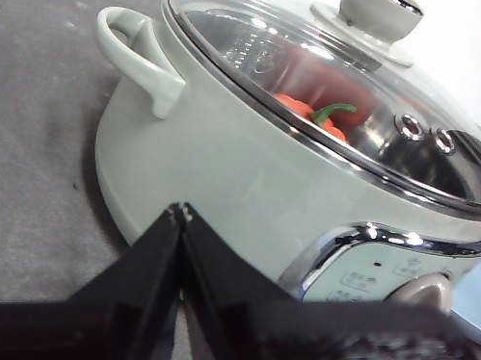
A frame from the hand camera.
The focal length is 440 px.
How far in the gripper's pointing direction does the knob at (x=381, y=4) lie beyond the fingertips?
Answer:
5 inches
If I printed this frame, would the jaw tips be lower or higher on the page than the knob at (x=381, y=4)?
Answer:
lower
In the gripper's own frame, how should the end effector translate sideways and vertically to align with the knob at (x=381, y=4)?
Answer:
right 4 inches / up 2 inches
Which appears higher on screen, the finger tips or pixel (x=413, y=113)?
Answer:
pixel (x=413, y=113)
